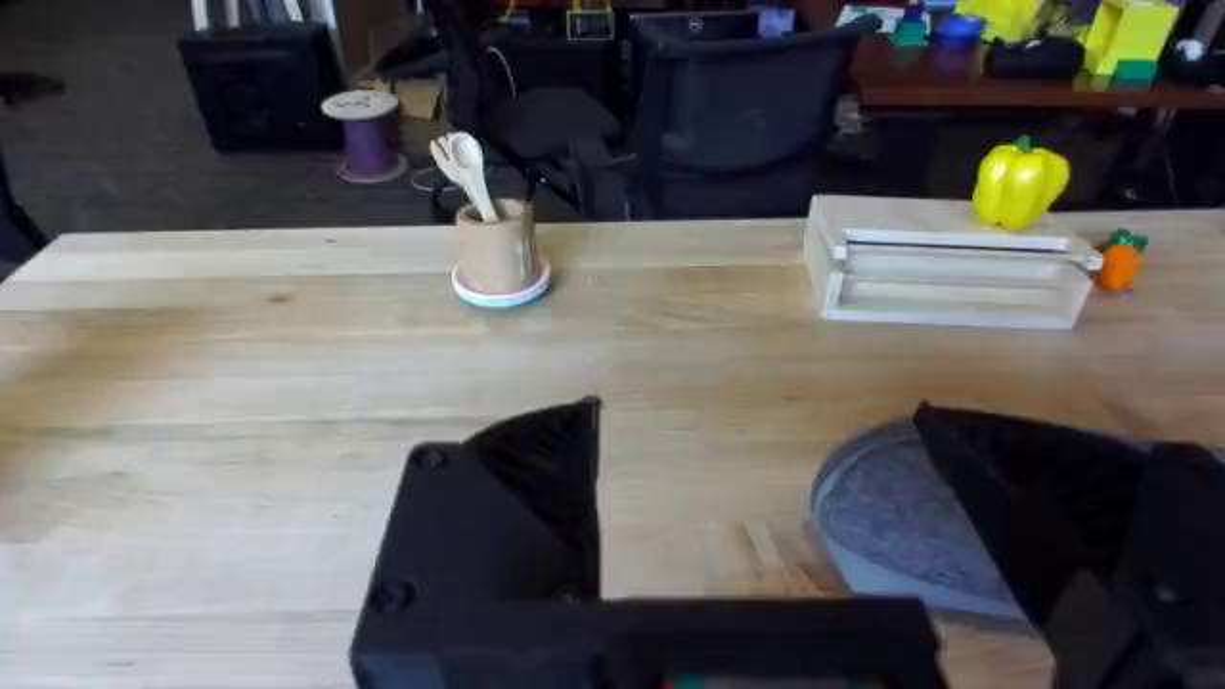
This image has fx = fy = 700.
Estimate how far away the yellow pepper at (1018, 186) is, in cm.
49.9
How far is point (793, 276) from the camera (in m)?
0.545
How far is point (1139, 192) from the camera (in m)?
2.020
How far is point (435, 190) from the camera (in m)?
2.338
